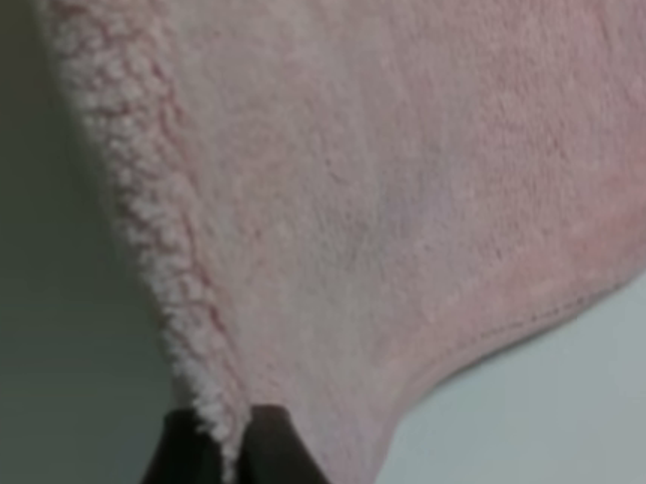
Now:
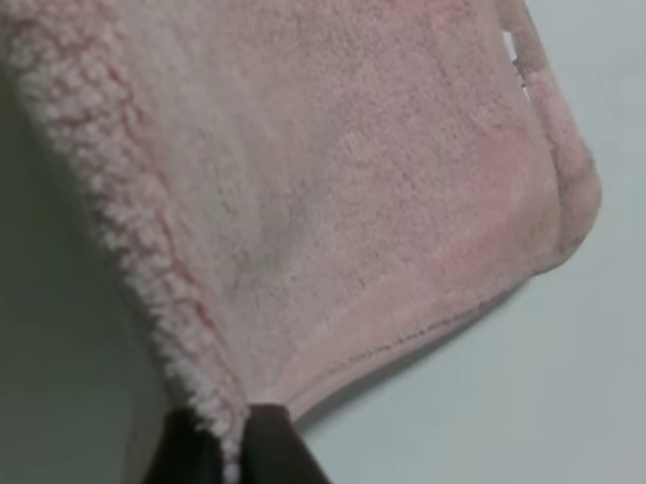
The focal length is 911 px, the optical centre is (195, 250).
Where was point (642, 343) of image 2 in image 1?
[615, 416]
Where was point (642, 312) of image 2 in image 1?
[622, 383]
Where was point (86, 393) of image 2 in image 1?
[7, 393]
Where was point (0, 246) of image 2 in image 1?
out of view
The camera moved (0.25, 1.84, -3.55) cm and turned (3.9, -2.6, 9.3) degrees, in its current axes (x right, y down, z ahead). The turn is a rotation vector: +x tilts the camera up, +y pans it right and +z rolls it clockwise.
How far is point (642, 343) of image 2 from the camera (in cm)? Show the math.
Match in image 1: (615, 416)
Lens distortion: small
Corrected for the turn = (615, 416) rotated by (-3.9, 2.6, -9.3) degrees = (699, 409)
Shift in y = 409 - 343 = 66 px
Pixels from centre = 409 - 250 = 159 px
Depth = (focal length × move down - pixels from centre × move ahead) / shift = (911 × 1.84 - 159 × (-3.55)) / 66 = (1676.24 - (-564.45)) / 66 = 2240.69 / 66 = 33.9 cm
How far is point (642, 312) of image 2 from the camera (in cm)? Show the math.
Match in image 1: (622, 383)
Lens distortion: small
Corrected for the turn = (622, 383) rotated by (-3.9, 2.6, -9.3) degrees = (700, 374)
Shift in y = 374 - 312 = 62 px
Pixels from centre = 374 - 250 = 124 px
Depth = (focal length × move down - pixels from centre × move ahead) / shift = (911 × 1.84 - 124 × (-3.55)) / 62 = (1676.24 - (-440.2)) / 62 = 2116.44 / 62 = 34.1 cm
